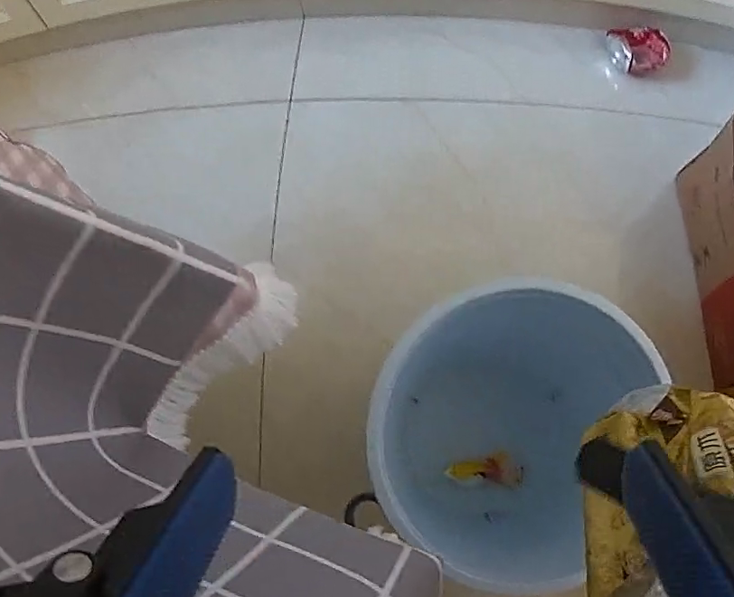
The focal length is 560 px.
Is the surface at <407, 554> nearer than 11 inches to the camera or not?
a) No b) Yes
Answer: b
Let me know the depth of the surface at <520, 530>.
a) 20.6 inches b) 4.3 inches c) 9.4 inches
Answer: a
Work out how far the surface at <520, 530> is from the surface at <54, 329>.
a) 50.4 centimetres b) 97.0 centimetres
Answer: a
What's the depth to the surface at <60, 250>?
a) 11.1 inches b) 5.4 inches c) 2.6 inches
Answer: b
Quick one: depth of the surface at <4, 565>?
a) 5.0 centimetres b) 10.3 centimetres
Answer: b
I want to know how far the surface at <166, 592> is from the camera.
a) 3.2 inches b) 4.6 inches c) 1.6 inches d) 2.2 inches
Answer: a
